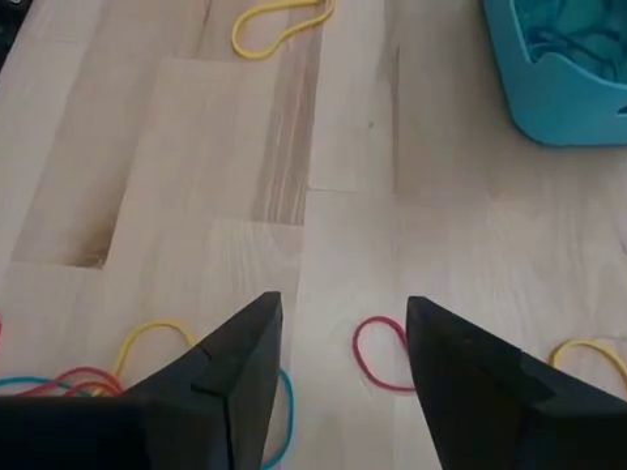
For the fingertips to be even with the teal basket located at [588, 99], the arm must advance 102 mm.
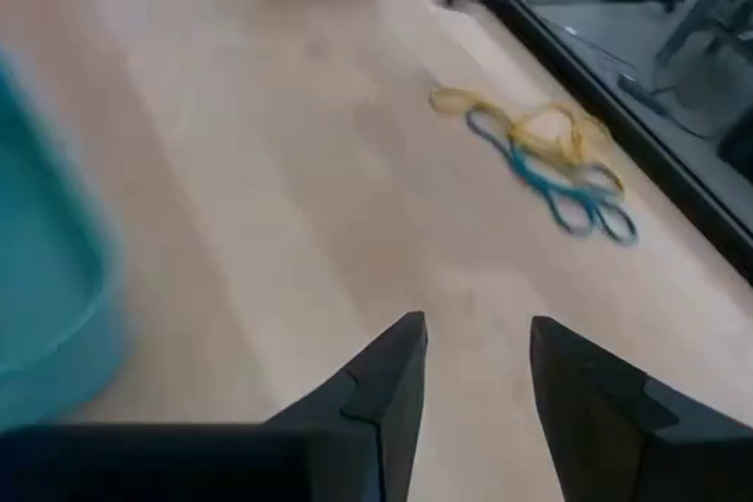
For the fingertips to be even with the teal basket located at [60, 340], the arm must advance 6 mm.
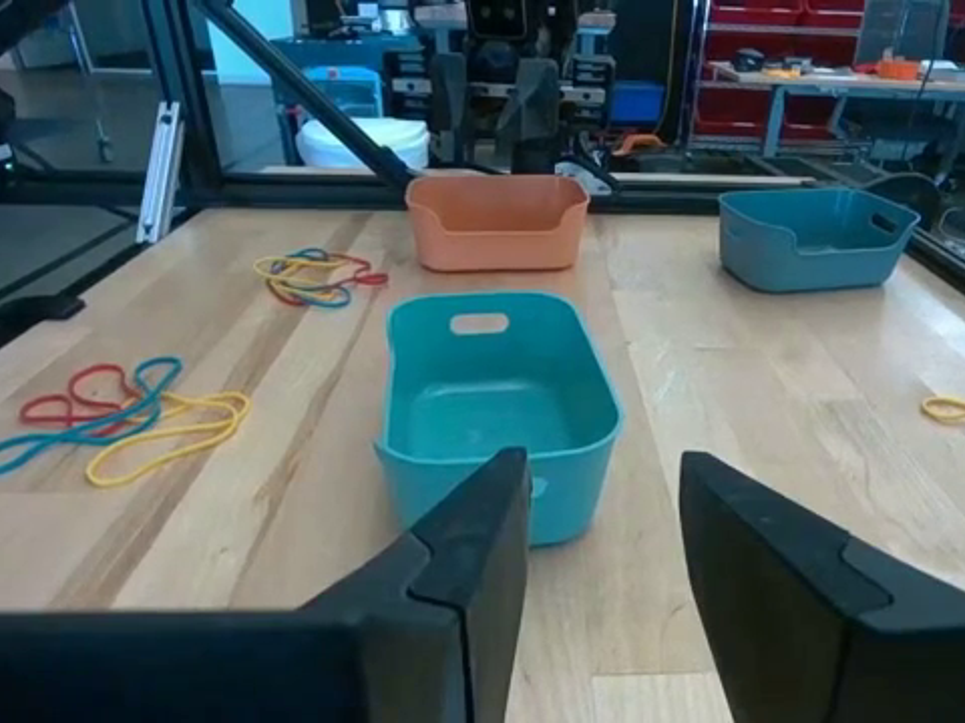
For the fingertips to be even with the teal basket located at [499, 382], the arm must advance 270 mm.
